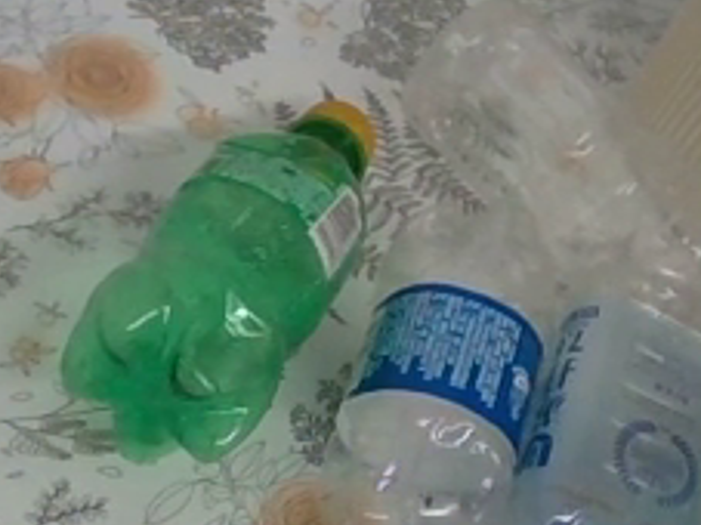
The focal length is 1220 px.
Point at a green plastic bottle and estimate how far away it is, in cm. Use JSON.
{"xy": [186, 335], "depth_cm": 33.5}
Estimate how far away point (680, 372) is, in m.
0.391
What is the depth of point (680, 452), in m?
0.374
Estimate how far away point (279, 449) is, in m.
0.401
